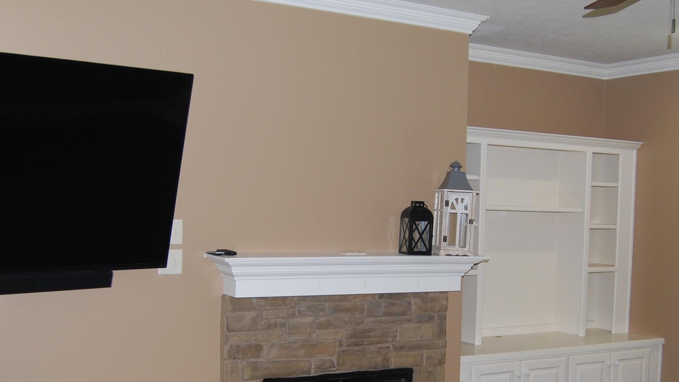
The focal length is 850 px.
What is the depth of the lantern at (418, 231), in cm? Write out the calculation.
Opposite edges: (418, 200), (414, 254)
True size ≈ 30.0 cm
Apparent size = √((418 - 414)² + (254 - 200)²) = 54 px
Depth = focal length × true size / apparent size = 850 × 30.0 / 54 = 472.2 cm
